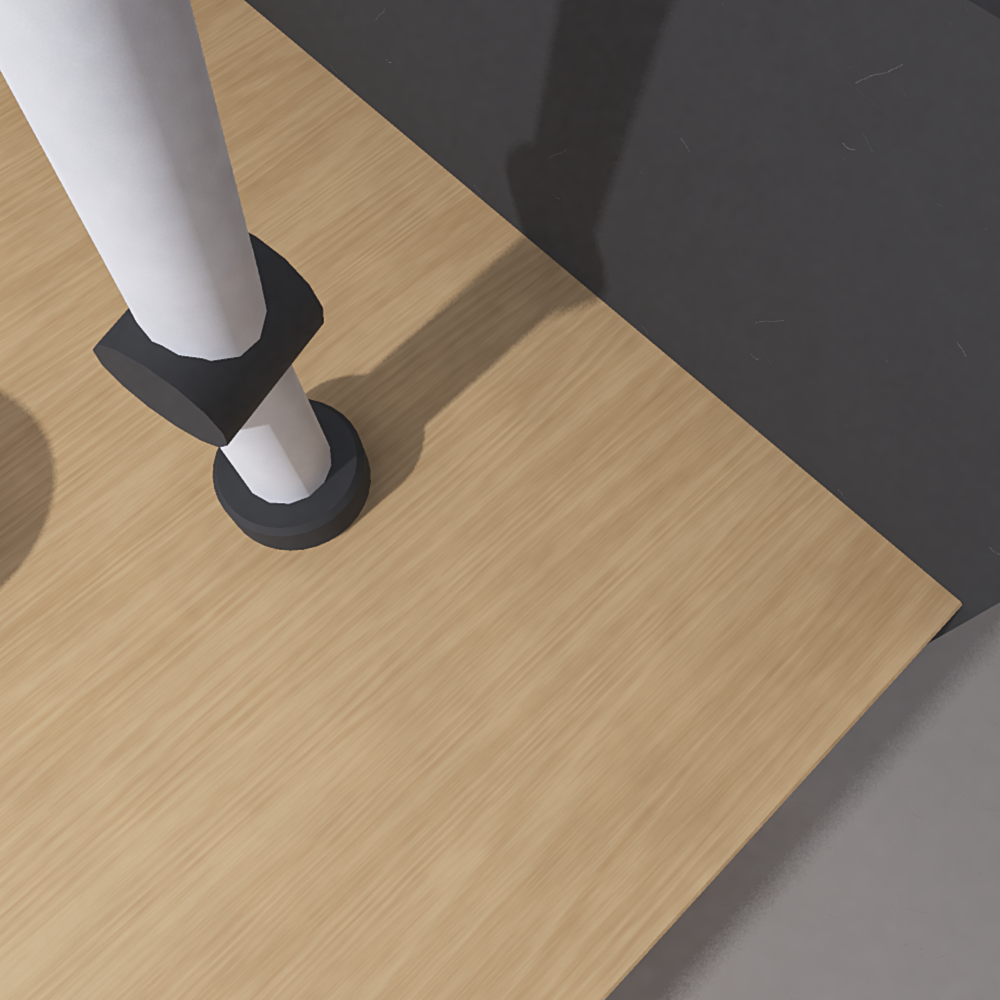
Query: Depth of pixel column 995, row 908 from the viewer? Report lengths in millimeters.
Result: 1124 millimetres, roughly.
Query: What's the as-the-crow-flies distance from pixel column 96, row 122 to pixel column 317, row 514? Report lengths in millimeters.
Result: Estimated: 324 millimetres.
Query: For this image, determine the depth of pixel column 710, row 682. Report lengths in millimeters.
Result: I'd estimate 549 millimetres.
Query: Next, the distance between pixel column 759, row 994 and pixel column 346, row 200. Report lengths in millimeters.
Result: Best guess: 1018 millimetres.
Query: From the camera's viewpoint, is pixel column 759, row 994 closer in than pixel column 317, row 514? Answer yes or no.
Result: No
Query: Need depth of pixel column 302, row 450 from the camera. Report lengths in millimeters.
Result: Maybe 521 millimetres.
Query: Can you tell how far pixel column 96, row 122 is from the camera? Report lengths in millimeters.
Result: Estimated at 258 millimetres.
